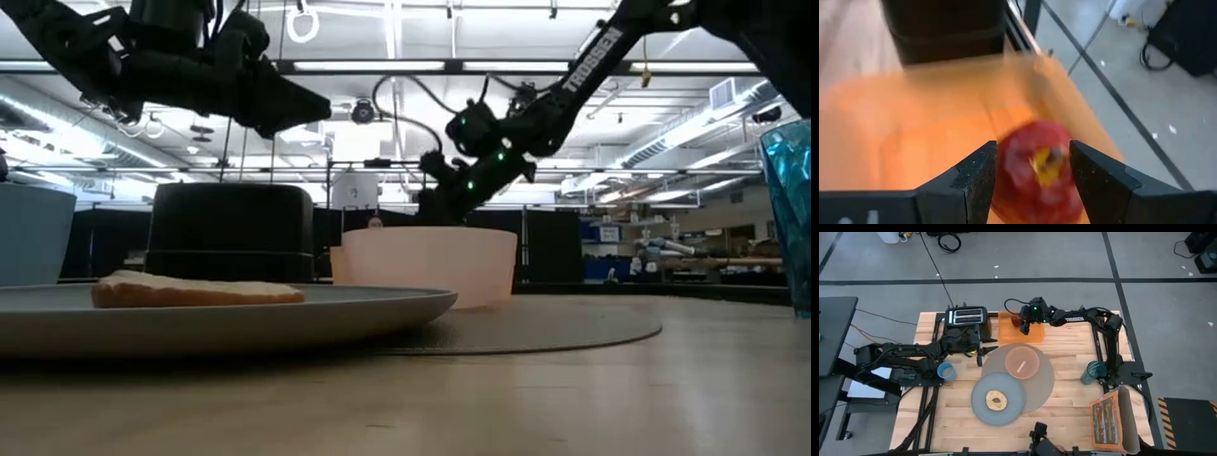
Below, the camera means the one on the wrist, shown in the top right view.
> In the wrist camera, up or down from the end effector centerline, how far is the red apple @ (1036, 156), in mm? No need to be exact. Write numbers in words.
ten millimetres down
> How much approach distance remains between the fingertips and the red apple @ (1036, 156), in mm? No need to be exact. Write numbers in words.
eight millimetres
